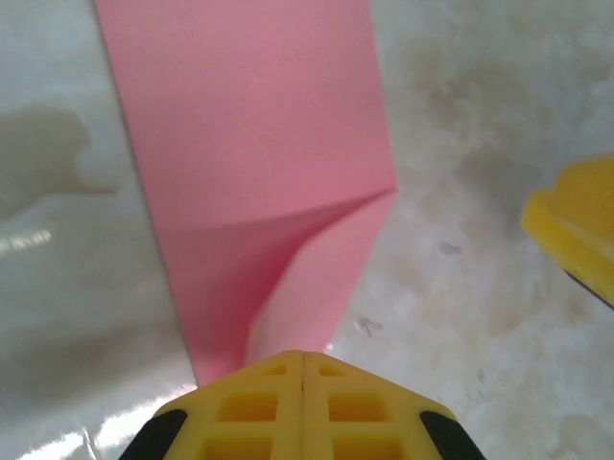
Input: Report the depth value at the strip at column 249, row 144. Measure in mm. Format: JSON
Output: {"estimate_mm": 126}
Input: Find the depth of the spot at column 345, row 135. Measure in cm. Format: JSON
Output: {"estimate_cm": 14.3}
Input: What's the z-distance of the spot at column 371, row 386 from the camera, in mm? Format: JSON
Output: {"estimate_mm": 72}
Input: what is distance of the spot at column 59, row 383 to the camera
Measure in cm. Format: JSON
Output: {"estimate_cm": 10.5}
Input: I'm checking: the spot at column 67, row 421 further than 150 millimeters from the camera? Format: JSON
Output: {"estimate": false}
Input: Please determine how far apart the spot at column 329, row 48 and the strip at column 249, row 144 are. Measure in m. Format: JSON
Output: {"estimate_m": 0.048}
